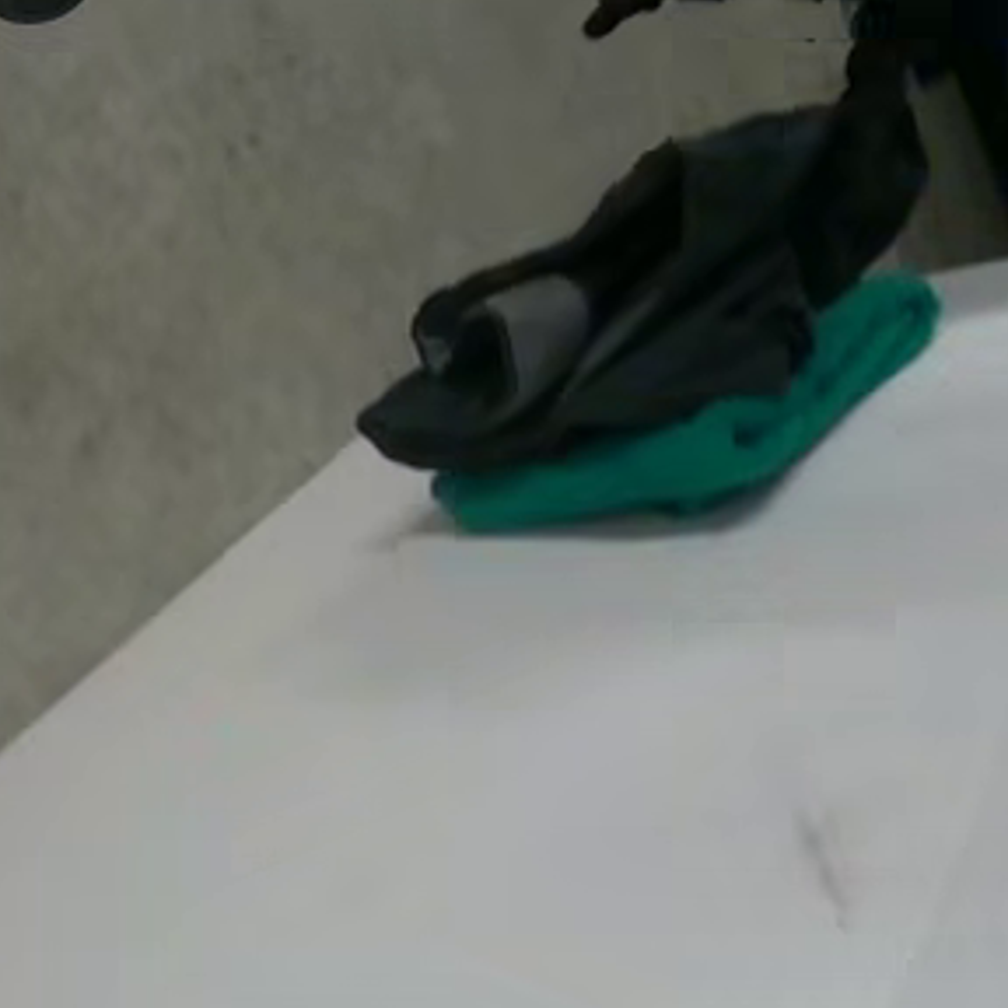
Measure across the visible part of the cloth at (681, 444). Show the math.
Actual size ≈ 22.5 cm
Edge pixels: (494, 530), (933, 329)
Size in pixels = √((933 - 494)² + (530 - 329)²) = 483 px
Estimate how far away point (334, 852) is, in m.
0.490
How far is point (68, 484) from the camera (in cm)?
79.8
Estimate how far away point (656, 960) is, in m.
0.370
